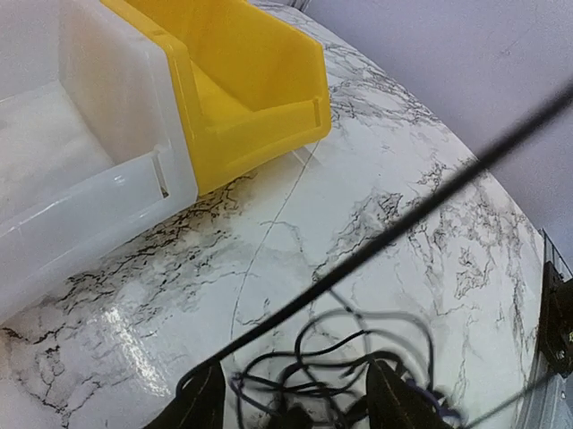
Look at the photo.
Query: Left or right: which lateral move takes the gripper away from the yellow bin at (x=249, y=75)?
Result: Right.
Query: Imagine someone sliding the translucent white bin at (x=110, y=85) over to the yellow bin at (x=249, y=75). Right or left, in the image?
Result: Right.
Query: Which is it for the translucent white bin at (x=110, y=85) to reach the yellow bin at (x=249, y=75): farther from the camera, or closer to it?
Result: Farther.
